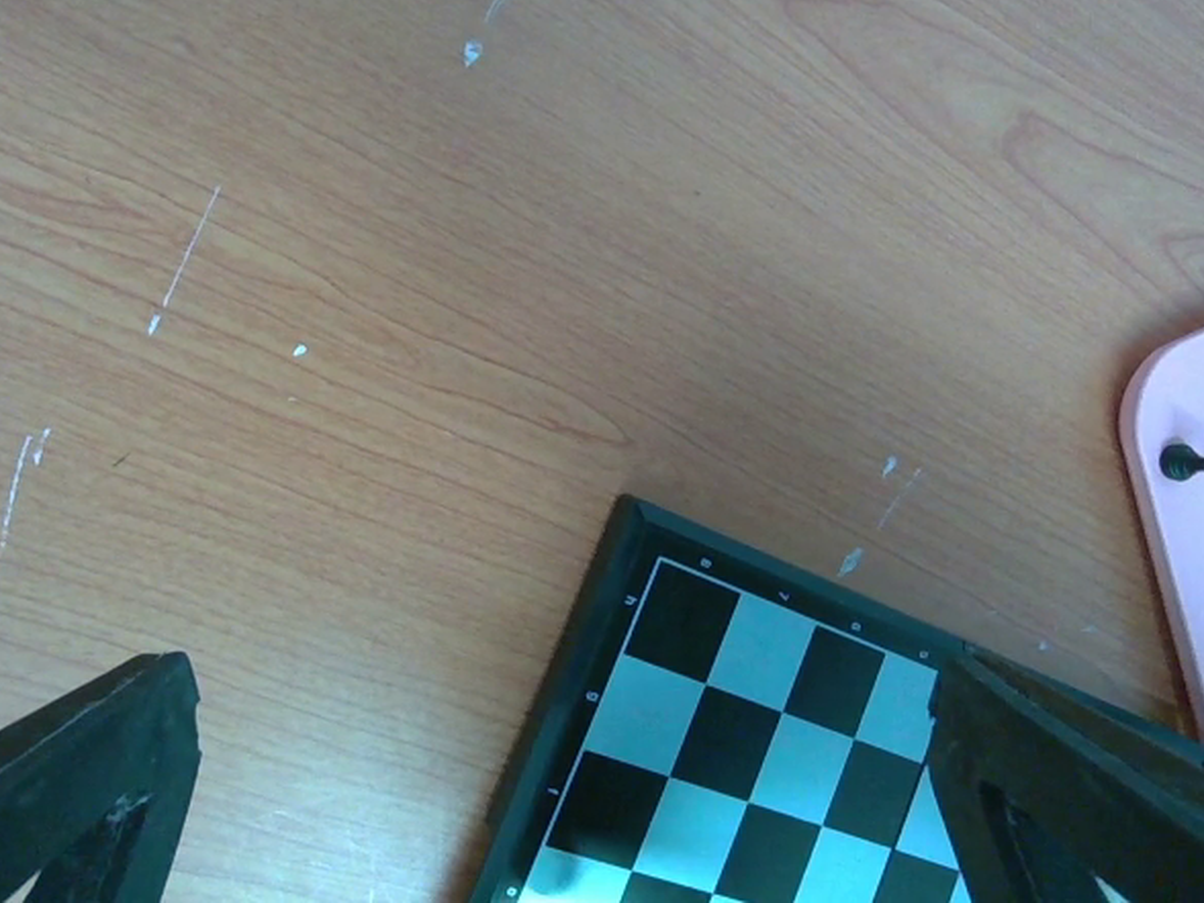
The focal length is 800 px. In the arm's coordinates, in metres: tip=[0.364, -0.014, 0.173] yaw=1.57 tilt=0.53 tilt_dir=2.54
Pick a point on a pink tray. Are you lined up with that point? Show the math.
Pink tray: pixel (1172, 397)
Going straight down, the gripper lands at: (404, 527)
Error right in the picture ≈ 0.320 m
Error up in the picture ≈ 0.040 m
Picture right, in the arm's axes = (cos(yaw), sin(yaw)) = (cos(1.57), sin(1.57)) = (0.001, 1.000)
Picture up, in the arm's axes = (-sin(yaw), cos(yaw)) = (-1.000, 0.001)
Move = error right × picture right + error up × picture up = 0.320 × (0.001, 1.000) + 0.040 × (-1.000, 0.001) = (-0.040, 0.320) m
Target = tip + move = (0.364, -0.014) + (-0.040, 0.320) = (0.324, 0.306) m
Length of the move = √((-0.040)² + 0.320²) = 0.322 m
Lined up (within 0.02 m)? 0.322 ≥ 0.02, so no
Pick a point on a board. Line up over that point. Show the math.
Board: pixel (722, 744)
Going straight down, the gripper lands at: (404, 527)
Error right in the picture ≈ 0.101 m
Error up in the picture ≈ -0.074 m
Picture right, in the arm's axes = (cos(yaw), sin(yaw)) = (cos(1.57), sin(1.57)) = (0.001, 1.000)
Picture up, in the arm's axes = (-sin(yaw), cos(yaw)) = (-1.000, 0.001)
Move = error right × picture right + error up × picture up = 0.101 × (0.001, 1.000) + (-0.074) × (-1.000, 0.001) = (0.074, 0.101) m
Target = tip + move = (0.364, -0.014) + (0.074, 0.101) = (0.438, 0.087) m
Length of the move = √(0.074² + 0.101²) = 0.125 m
Lined up before moving (within 0.02 m)? 0.125 ≥ 0.02, so no
